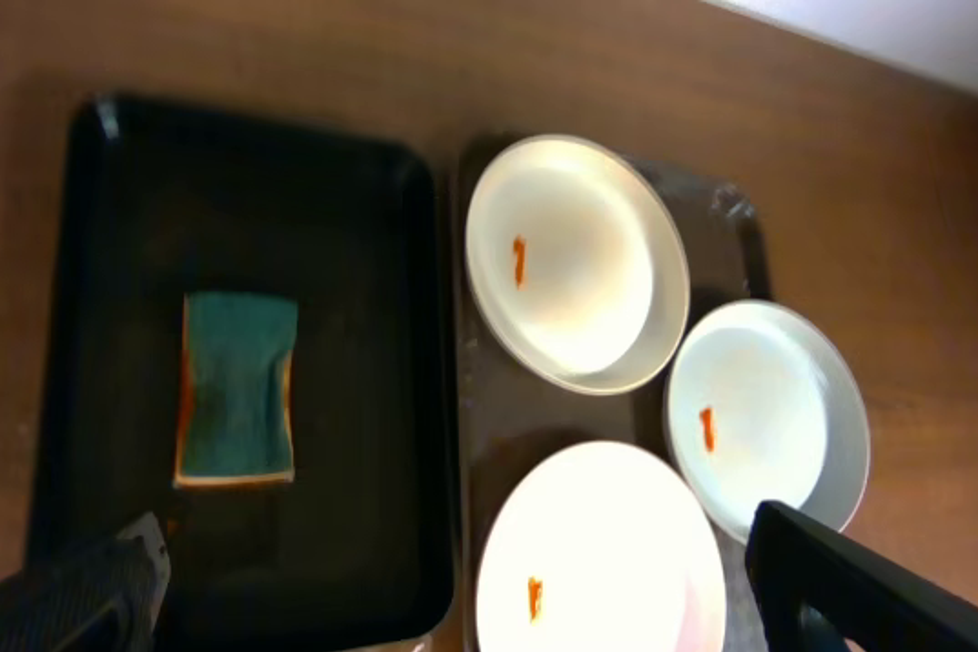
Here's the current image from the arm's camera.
Question: How far does the camera sit from the black tray seen at (217, 201) in m?
Answer: 0.338 metres

Question: What gripper opening do I need for the green sponge in m?
Answer: 0.049 metres

Question: How long do you think the green sponge is in m?
Answer: 0.094 metres

